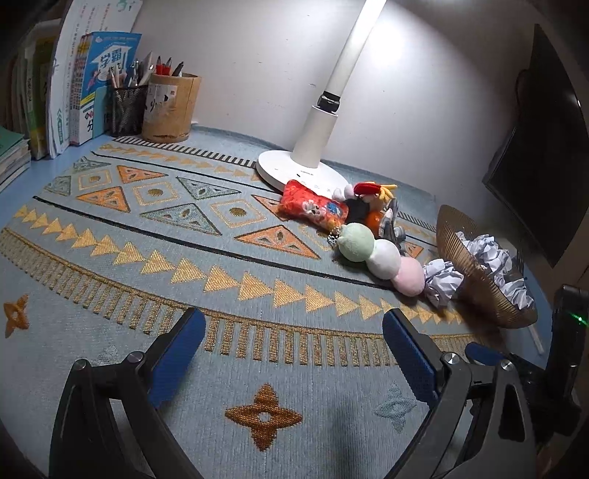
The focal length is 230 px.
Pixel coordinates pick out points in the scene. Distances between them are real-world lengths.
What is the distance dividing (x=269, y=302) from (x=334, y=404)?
0.296ft

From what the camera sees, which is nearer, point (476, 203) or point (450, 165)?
point (450, 165)

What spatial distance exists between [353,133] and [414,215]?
0.711ft

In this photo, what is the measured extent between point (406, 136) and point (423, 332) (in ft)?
1.29

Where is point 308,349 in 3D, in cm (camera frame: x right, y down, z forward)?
(1.2, 7.3, 14.9)

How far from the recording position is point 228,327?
0.14 metres

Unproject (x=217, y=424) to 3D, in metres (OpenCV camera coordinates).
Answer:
(-0.042, 0.099, 0.092)

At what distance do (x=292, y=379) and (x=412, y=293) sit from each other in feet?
0.53

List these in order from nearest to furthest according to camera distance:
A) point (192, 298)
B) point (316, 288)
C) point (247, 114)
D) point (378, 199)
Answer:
point (192, 298), point (316, 288), point (378, 199), point (247, 114)

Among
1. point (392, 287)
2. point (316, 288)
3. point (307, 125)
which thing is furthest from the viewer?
point (307, 125)

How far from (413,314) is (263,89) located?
42.7 centimetres

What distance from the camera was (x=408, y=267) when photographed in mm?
227

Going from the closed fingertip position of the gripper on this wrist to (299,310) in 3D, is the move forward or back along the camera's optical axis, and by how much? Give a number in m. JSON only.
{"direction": "forward", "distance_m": 0.042}

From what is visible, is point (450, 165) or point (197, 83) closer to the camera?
point (197, 83)

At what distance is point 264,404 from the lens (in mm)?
110

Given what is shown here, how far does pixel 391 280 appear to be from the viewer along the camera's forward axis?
22.7cm

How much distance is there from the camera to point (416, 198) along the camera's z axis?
1.535ft

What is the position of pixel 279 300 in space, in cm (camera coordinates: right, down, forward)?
(-1.0, 4.2, 17.3)

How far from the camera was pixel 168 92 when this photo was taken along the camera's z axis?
0.26m

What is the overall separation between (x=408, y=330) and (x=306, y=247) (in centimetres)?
15.8

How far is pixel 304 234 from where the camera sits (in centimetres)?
25.0

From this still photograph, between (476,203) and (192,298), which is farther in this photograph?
(476,203)

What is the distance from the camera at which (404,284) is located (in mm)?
218

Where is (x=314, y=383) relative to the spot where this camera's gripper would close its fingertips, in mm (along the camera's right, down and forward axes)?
(16, 56, 0)

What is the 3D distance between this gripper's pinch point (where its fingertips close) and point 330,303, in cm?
6.7

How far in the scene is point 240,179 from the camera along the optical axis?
295 millimetres

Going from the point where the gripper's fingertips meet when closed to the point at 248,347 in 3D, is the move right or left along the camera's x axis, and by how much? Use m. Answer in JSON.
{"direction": "left", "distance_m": 0.028}
